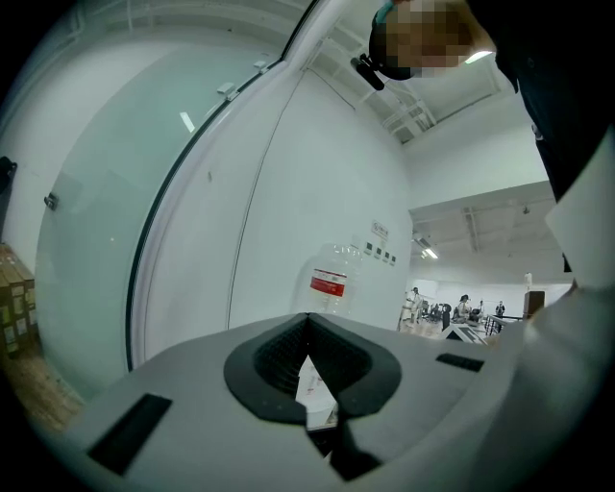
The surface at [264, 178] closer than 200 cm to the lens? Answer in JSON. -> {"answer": true}
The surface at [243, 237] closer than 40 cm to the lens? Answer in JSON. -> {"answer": false}
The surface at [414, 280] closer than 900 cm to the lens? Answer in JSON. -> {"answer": true}
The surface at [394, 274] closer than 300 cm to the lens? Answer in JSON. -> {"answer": true}
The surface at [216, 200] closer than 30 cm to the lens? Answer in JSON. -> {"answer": false}
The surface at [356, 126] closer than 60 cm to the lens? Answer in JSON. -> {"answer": false}
